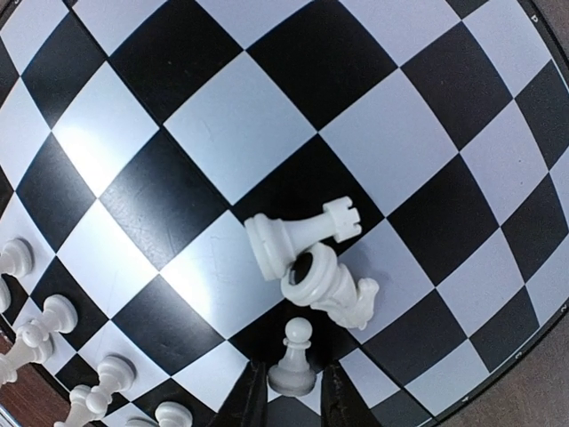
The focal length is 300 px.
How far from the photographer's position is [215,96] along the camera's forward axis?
0.079m

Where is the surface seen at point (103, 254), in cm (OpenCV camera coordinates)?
(-6.2, 1.5, 8.8)

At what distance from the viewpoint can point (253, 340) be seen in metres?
0.094

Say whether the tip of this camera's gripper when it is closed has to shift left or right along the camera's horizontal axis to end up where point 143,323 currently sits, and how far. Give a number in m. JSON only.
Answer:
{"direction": "left", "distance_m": 0.053}

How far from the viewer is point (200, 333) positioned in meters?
0.093

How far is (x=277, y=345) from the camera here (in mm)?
94

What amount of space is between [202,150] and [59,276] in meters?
0.075

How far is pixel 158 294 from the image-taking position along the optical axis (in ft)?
0.296

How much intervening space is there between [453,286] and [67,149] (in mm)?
139

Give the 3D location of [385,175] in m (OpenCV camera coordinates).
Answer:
(0.028, -0.010, 0.084)

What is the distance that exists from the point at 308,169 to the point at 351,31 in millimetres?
43

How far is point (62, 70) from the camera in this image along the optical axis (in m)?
0.076

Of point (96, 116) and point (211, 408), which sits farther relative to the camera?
point (211, 408)

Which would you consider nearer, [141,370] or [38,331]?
[38,331]

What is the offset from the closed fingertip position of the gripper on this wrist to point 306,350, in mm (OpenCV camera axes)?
(4, -7, 3)

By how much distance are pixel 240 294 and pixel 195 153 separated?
0.146 feet

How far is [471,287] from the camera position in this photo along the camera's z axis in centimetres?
9.1

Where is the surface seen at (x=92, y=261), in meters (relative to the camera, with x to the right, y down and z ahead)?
(-0.068, 0.017, 0.088)

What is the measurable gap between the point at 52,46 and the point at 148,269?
0.291 feet

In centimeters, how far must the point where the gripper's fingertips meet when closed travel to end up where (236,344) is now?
2.2

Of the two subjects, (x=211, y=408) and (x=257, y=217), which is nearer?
(x=257, y=217)

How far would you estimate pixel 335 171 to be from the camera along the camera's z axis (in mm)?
83

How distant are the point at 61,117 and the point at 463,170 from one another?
133 mm

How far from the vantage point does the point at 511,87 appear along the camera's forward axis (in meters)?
0.078

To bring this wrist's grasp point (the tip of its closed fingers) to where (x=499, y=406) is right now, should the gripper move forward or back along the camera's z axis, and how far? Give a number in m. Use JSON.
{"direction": "forward", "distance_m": 0.034}
